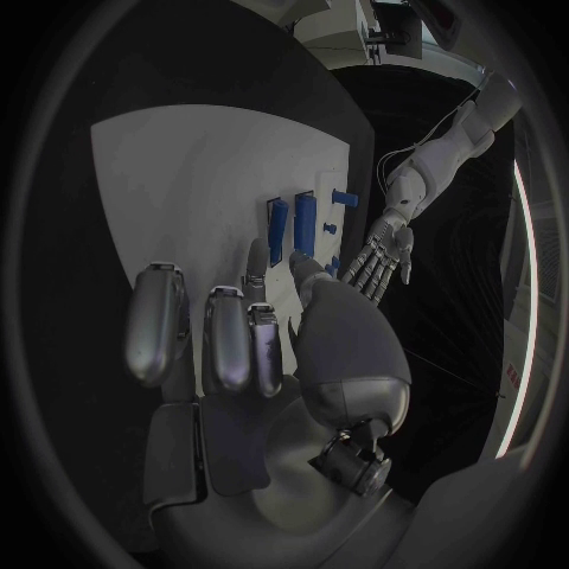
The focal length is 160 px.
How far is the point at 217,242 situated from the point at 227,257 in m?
0.017

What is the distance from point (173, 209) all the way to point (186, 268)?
40 millimetres

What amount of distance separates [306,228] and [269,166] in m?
0.073

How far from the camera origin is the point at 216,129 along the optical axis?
0.101 meters

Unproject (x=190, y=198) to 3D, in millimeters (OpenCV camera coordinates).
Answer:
(-69, -52, 104)

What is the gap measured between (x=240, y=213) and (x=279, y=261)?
0.080 m

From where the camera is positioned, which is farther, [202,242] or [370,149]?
[370,149]

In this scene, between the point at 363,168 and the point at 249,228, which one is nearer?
the point at 249,228

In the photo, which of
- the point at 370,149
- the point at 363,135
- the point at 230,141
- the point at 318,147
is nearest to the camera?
the point at 230,141

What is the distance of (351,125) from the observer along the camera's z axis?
301 mm

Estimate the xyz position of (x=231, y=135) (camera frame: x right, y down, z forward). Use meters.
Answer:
(-0.042, -0.103, 0.113)

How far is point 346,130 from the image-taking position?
28.7cm

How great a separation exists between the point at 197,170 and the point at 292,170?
4.87 inches

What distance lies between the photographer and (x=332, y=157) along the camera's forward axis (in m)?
0.258

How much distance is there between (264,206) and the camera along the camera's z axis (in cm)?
16.7

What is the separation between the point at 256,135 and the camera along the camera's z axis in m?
0.132

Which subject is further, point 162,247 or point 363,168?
point 363,168

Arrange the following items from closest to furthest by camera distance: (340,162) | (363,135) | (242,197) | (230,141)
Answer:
1. (230,141)
2. (242,197)
3. (340,162)
4. (363,135)

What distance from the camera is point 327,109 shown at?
21.3 centimetres

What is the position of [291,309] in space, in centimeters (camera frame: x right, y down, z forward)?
(1.9, 3.7, 27.4)

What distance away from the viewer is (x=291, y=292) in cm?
25.9

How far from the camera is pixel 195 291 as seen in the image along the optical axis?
0.129 m

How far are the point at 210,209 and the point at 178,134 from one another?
5.5 cm
